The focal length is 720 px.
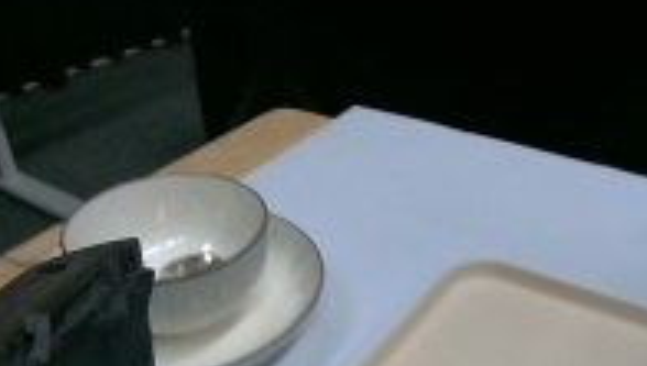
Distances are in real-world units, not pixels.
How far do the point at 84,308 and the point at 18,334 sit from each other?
0.034ft

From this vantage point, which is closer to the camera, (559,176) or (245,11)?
(559,176)

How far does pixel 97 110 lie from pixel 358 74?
3.753ft

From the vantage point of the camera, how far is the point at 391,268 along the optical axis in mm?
496

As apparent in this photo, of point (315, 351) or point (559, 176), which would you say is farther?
point (559, 176)

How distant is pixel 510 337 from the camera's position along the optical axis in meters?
0.42

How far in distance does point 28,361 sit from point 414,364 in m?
0.36

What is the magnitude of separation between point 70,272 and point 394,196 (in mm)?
505

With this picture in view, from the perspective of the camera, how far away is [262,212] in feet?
1.41

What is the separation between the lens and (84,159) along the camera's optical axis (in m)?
2.10

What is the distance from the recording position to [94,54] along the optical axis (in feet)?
8.66

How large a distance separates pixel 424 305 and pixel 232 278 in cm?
12.2

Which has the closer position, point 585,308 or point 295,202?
point 585,308

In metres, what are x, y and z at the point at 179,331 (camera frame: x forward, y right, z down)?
(0.411, -0.079, 0.084)

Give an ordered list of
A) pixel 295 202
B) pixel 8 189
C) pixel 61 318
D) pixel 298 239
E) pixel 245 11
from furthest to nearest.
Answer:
pixel 8 189
pixel 245 11
pixel 295 202
pixel 298 239
pixel 61 318

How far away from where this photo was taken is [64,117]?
7.765 feet

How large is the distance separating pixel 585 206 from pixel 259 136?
335 mm

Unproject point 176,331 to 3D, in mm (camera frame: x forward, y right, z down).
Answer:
(410, -80, 84)

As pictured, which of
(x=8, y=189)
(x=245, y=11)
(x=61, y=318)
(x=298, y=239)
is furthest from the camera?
(x=8, y=189)

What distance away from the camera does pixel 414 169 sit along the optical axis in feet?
2.04

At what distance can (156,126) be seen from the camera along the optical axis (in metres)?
2.27

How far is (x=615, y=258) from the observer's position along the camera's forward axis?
490mm

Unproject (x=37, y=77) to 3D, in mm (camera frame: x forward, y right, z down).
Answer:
(2517, -914, -337)
